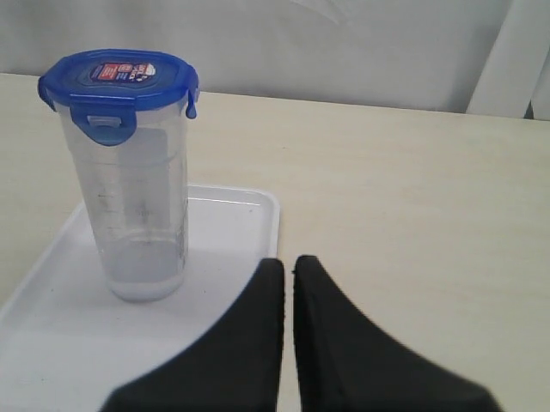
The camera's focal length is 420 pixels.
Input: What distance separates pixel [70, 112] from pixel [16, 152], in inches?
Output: The distance is about 13 inches.
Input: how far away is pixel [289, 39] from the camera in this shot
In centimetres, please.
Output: Somewhere near 64 centimetres.
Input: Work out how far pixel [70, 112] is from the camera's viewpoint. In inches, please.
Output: About 9 inches from the camera.
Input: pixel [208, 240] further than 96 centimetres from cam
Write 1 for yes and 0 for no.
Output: 0
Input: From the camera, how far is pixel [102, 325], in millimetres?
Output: Its depth is about 329 millimetres.
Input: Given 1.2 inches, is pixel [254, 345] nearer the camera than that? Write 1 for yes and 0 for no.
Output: 0
